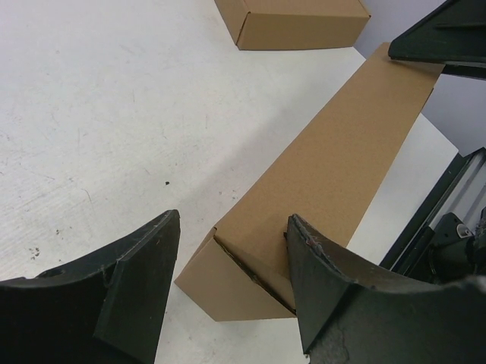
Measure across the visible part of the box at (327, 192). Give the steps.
Real size ~ 5.7 cm
Edge pixels: (279, 156), (360, 217)
Size in the image = sqrt((360 - 279)**2 + (217 - 156)**2) = 101 px
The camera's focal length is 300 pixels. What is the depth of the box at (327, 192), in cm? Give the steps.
Depth = focal length * real size / size in the image = 300 * 5.7 / 101 = 16.9 cm
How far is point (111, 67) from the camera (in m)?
0.39
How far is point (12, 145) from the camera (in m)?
0.31
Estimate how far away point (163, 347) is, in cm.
28.1
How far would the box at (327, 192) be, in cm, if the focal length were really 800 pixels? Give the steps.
Depth = focal length * real size / size in the image = 800 * 5.7 / 101 = 45.1 cm
